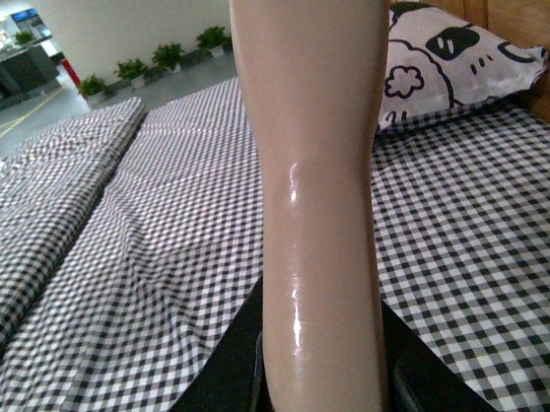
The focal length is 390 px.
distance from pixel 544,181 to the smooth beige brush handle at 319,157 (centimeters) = 60.5
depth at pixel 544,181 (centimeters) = 55.5
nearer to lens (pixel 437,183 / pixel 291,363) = pixel 291,363
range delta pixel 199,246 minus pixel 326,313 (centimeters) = 66.8
